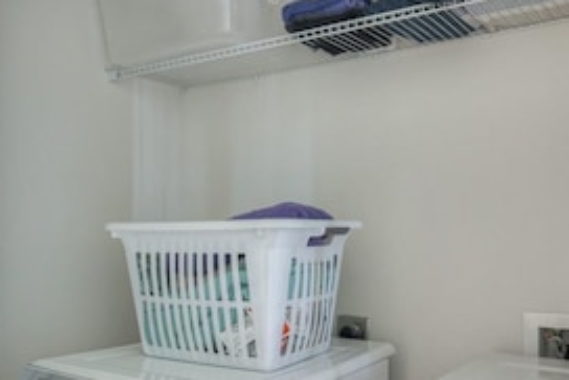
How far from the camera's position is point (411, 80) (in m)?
1.67

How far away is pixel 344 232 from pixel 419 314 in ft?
1.09

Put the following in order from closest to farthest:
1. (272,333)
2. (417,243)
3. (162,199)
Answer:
(272,333), (417,243), (162,199)

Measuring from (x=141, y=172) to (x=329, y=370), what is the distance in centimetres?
100

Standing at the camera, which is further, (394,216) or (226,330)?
(394,216)

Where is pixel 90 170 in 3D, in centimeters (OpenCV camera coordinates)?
(-56, -5, 186)

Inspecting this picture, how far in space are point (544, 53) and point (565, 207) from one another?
1.22ft

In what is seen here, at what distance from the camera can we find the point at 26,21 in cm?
173

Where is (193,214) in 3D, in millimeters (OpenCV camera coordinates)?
(-299, 87, 2084)

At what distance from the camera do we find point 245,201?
1.96 m

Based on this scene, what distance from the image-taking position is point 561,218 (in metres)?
1.40

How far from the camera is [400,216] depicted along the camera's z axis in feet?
5.45

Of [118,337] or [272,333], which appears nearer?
[272,333]

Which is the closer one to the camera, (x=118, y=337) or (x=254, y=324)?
(x=254, y=324)

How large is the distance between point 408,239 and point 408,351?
0.30 m

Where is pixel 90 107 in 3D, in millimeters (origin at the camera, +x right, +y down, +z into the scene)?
(-563, -235, 1875)

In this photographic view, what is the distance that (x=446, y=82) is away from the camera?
161 centimetres

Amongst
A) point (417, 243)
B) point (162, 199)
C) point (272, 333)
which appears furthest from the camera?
point (162, 199)

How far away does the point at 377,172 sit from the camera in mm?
1711

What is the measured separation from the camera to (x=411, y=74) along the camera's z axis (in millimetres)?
1668

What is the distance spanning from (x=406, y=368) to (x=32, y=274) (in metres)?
1.03

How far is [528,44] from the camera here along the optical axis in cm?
148

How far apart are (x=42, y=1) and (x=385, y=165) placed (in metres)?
1.04
